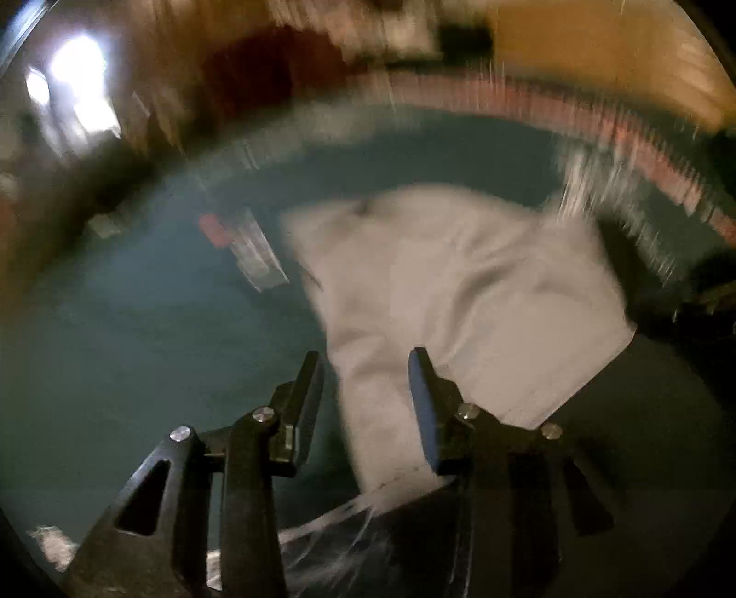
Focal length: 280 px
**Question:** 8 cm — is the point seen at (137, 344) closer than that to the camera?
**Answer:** No.

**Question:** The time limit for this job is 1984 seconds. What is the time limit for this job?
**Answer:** 1984 seconds

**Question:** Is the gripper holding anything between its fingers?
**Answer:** No, it doesn't appear to be holding anything.

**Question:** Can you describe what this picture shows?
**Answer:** A blurry wide-angle view shows two black gripper fingers in front of a crumpled light beige cloth on a dark blue-green surface, with a cluttered room behind.

